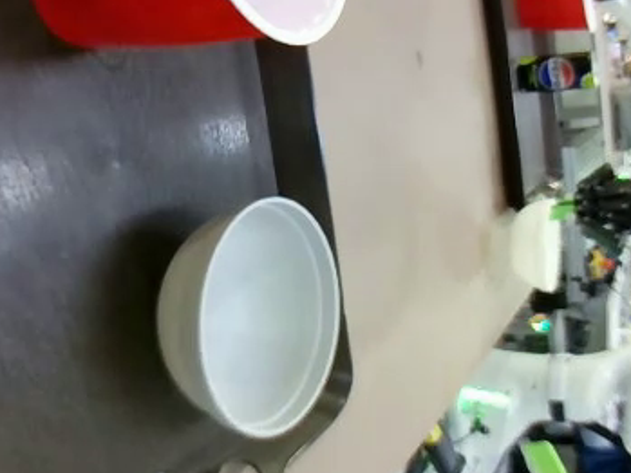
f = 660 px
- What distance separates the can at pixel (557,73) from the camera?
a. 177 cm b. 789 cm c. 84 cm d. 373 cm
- c
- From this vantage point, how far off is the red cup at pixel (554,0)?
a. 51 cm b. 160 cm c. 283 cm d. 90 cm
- d
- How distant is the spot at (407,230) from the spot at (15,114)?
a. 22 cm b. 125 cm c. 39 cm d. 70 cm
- c
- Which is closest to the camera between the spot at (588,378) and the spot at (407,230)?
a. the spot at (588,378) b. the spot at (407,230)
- b
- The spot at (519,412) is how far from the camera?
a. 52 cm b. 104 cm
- b
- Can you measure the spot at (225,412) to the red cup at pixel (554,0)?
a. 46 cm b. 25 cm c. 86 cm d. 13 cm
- c
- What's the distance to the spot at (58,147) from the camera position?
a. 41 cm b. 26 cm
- b
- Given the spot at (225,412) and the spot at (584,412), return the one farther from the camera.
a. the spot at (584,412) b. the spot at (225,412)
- a
